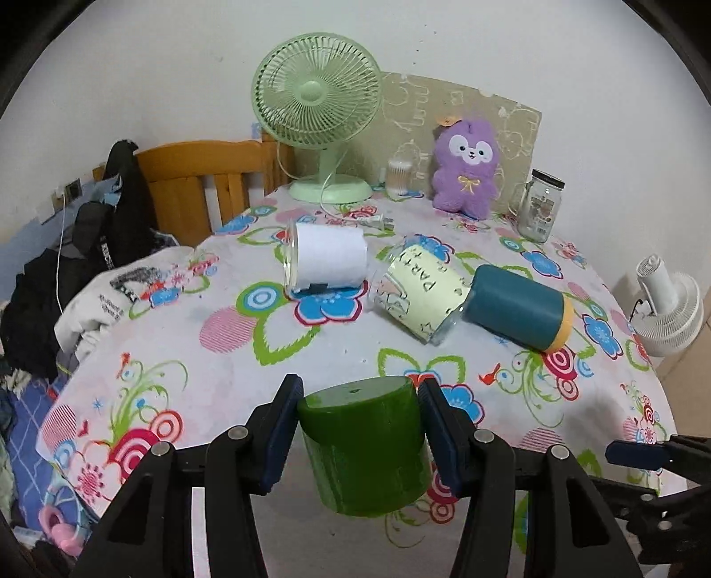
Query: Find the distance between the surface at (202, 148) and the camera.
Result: around 55.7 centimetres
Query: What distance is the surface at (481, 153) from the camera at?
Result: around 43.6 centimetres
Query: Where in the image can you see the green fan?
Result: (318, 116)
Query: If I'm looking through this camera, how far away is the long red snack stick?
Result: not in the image
